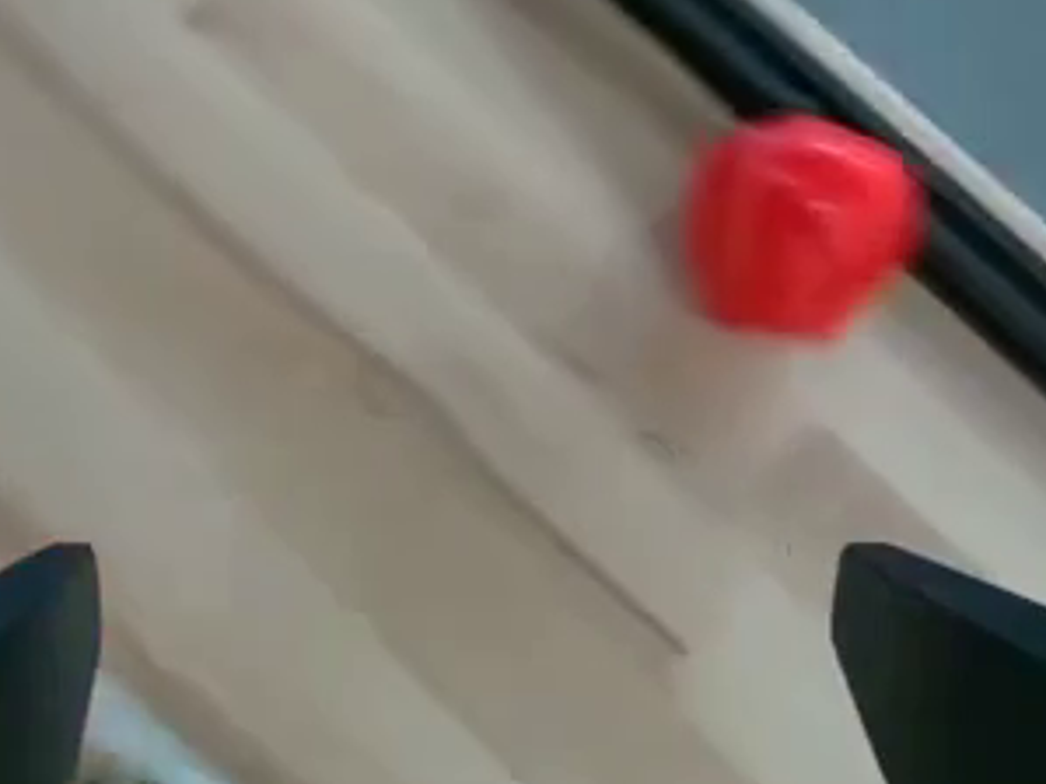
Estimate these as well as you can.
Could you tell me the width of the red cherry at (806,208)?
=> 2.3 inches wide.
